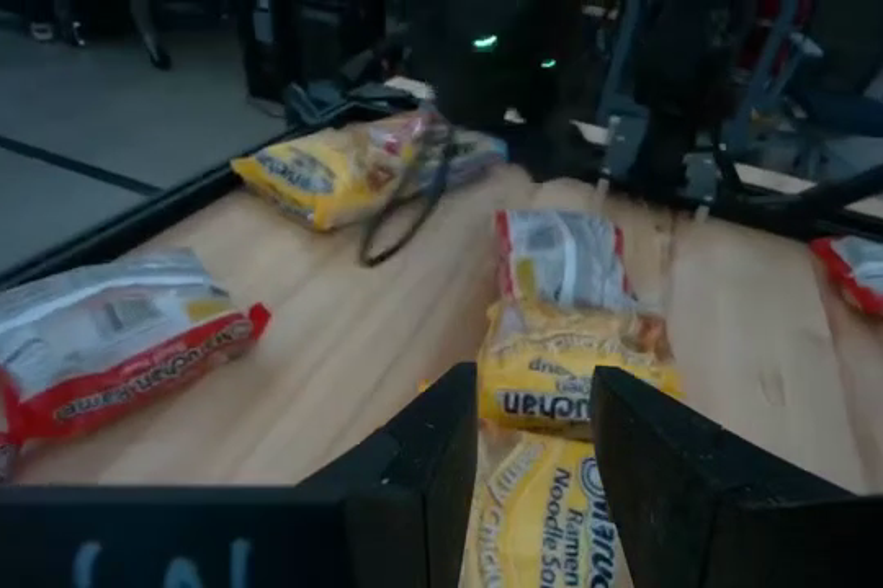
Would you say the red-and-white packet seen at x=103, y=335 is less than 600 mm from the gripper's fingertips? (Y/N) Y
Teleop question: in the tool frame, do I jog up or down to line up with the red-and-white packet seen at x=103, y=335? down
